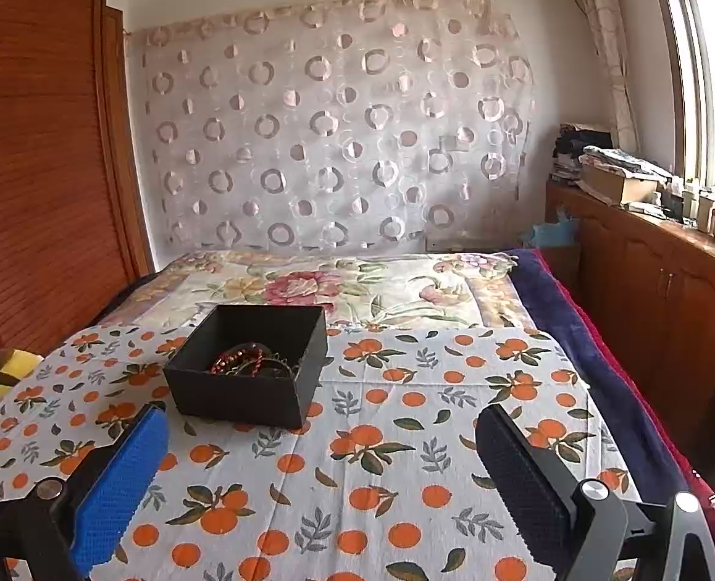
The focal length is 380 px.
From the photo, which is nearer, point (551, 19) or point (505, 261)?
point (505, 261)

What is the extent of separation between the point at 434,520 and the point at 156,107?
8.128ft

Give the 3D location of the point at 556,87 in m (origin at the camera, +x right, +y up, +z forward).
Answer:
(1.199, 1.193, 1.788)

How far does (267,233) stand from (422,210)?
0.92m

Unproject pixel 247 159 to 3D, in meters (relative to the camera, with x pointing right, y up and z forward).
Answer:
(-0.623, 0.767, 2.056)

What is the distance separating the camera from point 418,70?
1.82m

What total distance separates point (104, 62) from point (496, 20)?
6.498 feet

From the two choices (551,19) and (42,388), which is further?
(551,19)

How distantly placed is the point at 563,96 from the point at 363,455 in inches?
92.26

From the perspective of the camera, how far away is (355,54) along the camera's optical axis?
5.914ft

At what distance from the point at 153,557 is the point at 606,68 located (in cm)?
241.3

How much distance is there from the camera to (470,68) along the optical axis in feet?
5.87

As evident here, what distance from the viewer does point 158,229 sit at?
2226 mm

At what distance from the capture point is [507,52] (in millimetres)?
1731

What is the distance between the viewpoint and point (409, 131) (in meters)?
1.97

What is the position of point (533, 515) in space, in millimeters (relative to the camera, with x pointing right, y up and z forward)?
(42, -51, 70)

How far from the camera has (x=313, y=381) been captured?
1.157 feet

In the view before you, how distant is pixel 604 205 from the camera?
1445 mm

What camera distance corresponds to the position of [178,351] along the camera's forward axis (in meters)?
0.33

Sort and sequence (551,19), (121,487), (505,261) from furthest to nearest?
(551,19) > (505,261) > (121,487)

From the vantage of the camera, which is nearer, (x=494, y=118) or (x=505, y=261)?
(x=505, y=261)

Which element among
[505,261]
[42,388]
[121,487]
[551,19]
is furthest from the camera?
[551,19]

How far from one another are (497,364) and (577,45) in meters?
2.35
